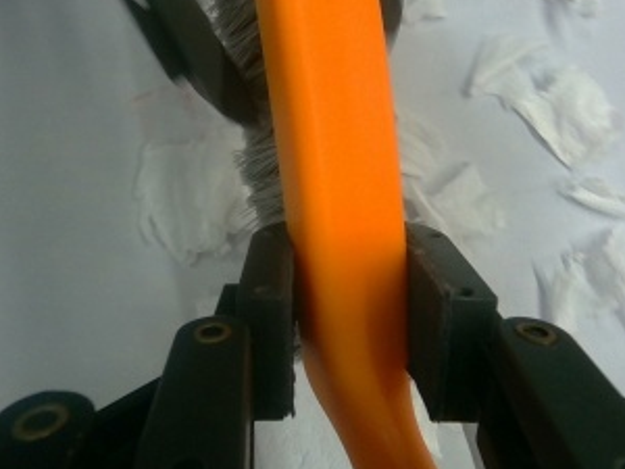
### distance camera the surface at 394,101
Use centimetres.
22.4 cm.

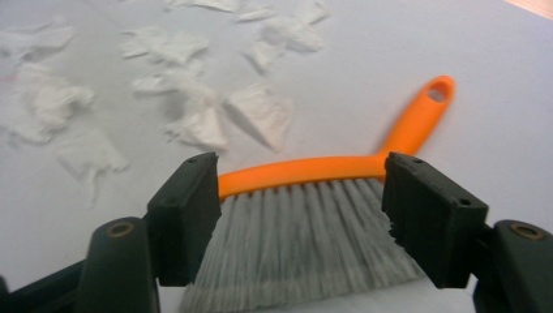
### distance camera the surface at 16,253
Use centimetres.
16.0 cm.

